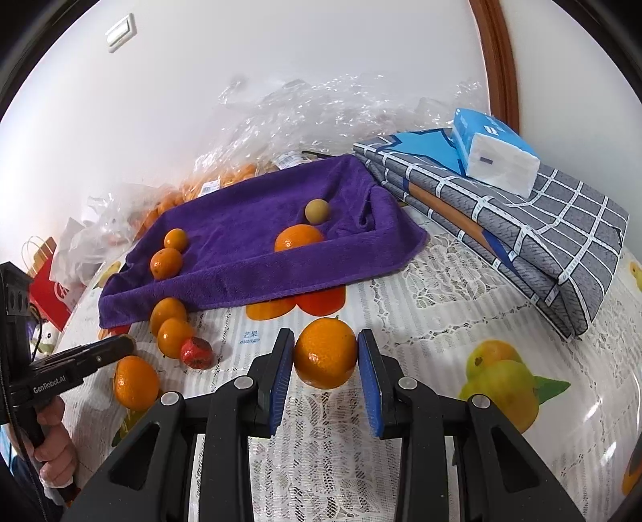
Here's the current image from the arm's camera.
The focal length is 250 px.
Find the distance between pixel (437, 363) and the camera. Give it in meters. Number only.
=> 0.129
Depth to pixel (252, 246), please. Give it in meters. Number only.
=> 0.255
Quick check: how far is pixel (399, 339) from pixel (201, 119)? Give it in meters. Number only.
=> 0.544
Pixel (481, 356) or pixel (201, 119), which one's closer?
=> pixel (481, 356)
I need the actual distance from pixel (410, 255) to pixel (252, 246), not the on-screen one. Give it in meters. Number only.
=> 0.160
